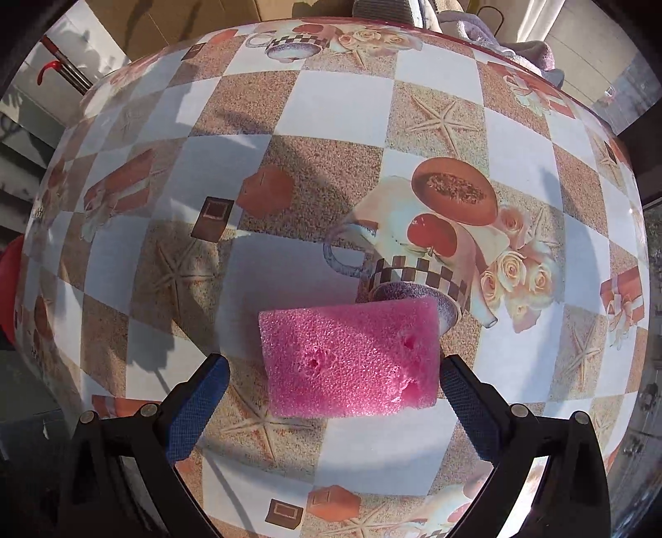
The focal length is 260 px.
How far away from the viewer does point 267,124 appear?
0.426 ft

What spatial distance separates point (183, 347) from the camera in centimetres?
11.7

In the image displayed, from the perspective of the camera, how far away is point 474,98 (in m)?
0.125

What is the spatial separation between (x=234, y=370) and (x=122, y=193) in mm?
154

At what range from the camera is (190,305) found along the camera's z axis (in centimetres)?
11.9

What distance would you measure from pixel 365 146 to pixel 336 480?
0.181 metres

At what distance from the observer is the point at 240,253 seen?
12.1cm

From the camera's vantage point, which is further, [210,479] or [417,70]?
[417,70]

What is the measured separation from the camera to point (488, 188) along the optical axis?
12.0 cm

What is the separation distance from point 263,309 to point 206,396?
4.9cm

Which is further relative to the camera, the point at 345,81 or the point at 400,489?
the point at 345,81

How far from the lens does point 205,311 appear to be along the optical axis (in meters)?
0.119

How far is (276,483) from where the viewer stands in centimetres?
10.6

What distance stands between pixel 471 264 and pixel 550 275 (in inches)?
2.41

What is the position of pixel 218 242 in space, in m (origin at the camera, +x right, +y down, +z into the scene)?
(-0.060, -0.021, 0.123)

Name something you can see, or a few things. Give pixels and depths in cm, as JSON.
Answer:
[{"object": "pink foam block", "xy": [352, 360], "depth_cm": 9.2}, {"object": "checkered tablecloth", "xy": [339, 112], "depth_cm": 12.8}]

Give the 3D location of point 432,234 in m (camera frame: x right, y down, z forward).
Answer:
(0.049, -0.024, 0.118)
